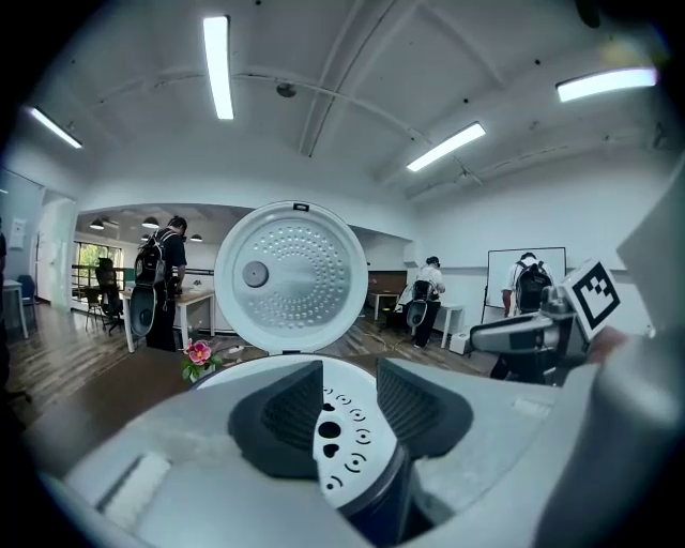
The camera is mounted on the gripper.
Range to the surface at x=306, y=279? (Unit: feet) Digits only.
1

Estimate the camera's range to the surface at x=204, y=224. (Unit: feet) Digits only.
14

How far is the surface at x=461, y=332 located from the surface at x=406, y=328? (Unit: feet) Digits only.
4

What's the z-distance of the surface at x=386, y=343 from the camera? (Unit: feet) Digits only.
9

